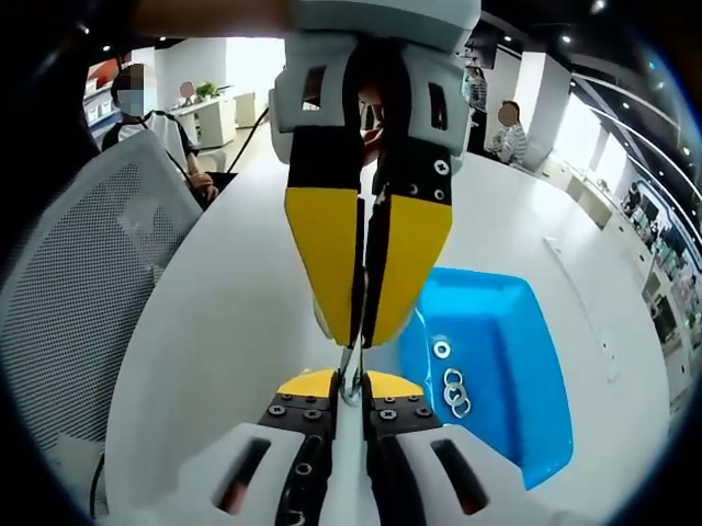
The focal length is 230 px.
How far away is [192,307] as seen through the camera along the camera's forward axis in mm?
173

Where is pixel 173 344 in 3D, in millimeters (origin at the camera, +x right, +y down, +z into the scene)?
(-152, 65, 145)

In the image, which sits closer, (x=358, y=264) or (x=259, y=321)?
(x=358, y=264)

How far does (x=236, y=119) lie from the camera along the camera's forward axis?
296.3cm

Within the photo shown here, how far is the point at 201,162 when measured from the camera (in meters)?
0.816

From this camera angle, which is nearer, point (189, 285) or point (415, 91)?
point (415, 91)

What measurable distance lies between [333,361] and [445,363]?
0.089 meters

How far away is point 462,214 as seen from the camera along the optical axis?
13.00 inches

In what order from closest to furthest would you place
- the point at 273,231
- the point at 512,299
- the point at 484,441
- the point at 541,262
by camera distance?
the point at 484,441 < the point at 512,299 < the point at 273,231 < the point at 541,262

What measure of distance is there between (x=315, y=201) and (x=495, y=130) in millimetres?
2336

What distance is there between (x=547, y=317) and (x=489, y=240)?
13.9 centimetres

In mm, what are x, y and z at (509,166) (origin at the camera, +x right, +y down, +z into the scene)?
(1327, -867, 1496)

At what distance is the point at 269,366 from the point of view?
15.2cm

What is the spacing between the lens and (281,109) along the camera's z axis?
62 mm

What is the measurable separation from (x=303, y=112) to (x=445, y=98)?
5.5 centimetres

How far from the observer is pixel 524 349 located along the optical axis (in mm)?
149

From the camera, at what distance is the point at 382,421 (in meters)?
0.066

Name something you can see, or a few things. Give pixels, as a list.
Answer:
- tweezers [352,378]
